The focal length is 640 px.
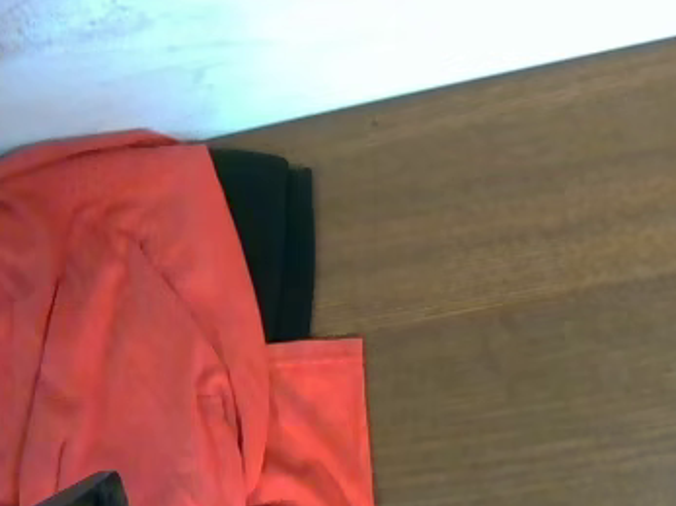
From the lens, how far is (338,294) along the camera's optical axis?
15.43 inches

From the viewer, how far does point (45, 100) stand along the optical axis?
0.391 m

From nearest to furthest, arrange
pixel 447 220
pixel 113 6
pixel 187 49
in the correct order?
pixel 113 6, pixel 187 49, pixel 447 220

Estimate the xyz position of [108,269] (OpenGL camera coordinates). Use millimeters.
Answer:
(-137, -11, -412)

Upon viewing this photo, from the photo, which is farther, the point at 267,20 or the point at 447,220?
the point at 447,220

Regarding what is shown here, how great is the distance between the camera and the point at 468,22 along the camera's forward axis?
35.1 centimetres

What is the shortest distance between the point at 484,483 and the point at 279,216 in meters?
0.201

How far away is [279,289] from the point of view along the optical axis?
39.4 cm

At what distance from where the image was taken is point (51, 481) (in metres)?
0.371

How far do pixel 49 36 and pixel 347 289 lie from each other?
0.201m

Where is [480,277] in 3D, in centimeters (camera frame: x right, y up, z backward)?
(8.5, -1.5, -37.1)

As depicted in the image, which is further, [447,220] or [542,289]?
[447,220]

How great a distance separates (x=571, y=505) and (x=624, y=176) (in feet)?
0.638

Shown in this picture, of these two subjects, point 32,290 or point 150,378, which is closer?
point 150,378

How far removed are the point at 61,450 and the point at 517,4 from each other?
353 mm

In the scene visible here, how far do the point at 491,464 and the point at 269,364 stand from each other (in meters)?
0.140

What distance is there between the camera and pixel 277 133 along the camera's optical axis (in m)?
0.434

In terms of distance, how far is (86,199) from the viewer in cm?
43.0

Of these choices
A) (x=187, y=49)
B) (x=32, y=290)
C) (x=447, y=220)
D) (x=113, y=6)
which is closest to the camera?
(x=113, y=6)

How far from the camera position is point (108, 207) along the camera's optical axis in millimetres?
427

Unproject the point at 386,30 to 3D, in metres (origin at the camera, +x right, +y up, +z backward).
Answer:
(0.028, 0.123, -0.354)

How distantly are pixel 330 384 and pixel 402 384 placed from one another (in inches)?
1.65

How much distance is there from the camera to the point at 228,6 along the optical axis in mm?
328
